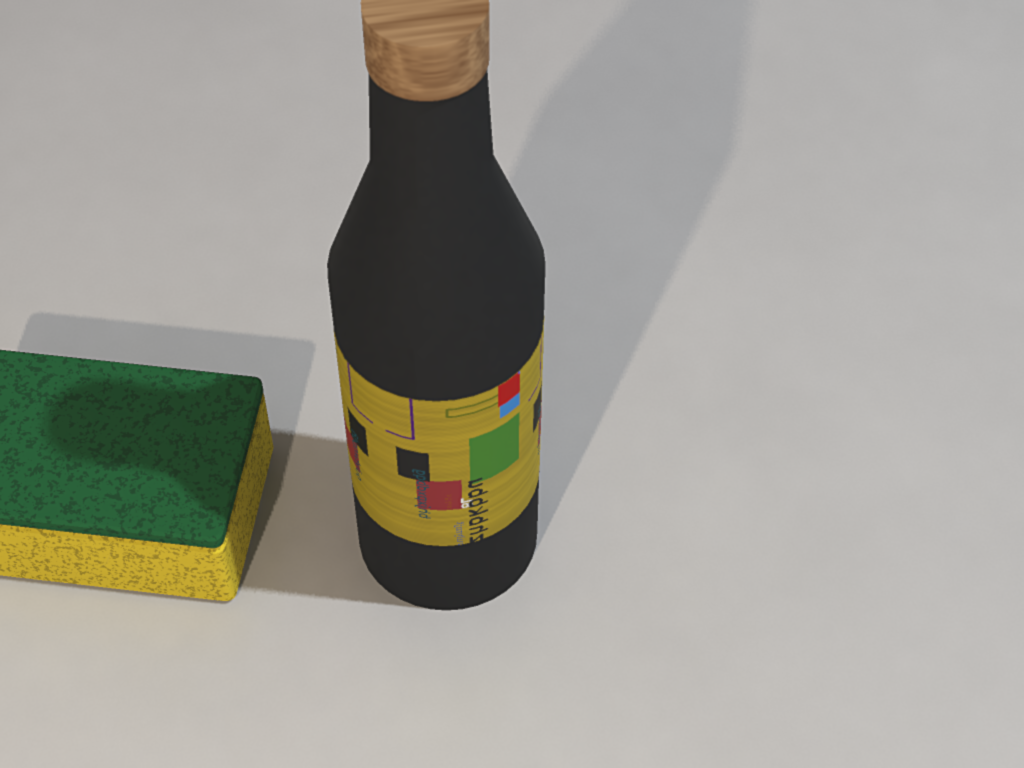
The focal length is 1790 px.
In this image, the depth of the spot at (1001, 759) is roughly 55.4 cm.
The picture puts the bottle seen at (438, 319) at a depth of 46.9 cm.
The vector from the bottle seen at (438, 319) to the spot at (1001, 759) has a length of 23.2 cm.
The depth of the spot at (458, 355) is 47.7 cm.
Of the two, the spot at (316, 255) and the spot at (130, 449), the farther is the spot at (316, 255).
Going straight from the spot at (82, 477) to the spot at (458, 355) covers 15.6 cm.
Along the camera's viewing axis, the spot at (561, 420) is 63.1 cm out.
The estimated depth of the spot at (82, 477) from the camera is 56.7 cm.
